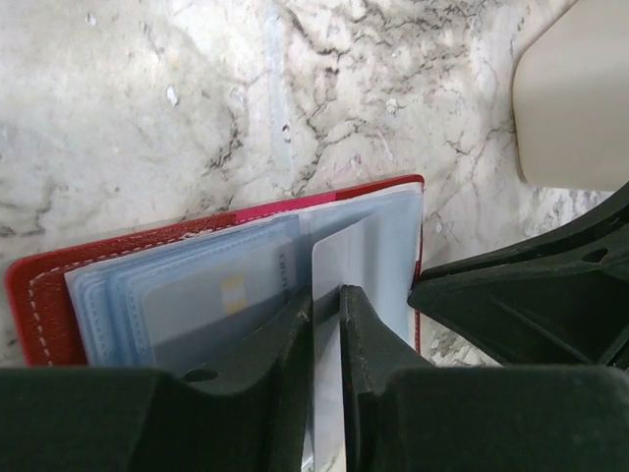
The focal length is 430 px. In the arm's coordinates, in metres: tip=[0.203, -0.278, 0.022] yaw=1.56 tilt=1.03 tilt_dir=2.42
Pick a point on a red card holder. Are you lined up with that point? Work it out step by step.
Red card holder: pixel (36, 285)
Spot straight below the gripper: (328, 294)
Offset right in the picture ≈ -0.081 m
Offset up in the picture ≈ 0.018 m
Picture right, in the arm's axes = (cos(yaw), sin(yaw)) = (cos(1.56), sin(1.56)) = (0.011, 1.000)
Picture up, in the arm's axes = (-sin(yaw), cos(yaw)) = (-1.000, 0.011)
Move = offset right × picture right + offset up × picture up = -0.081 × (0.011, 1.000) + 0.018 × (-1.000, 0.011) = (-0.019, -0.081) m
Goal = tip + move = (0.203, -0.278) + (-0.019, -0.081) = (0.184, -0.359) m
Length of the move = √((-0.019)² + (-0.081)²) = 0.083 m
Lined up (within 0.02 m)? 0.083 ≥ 0.02, so no
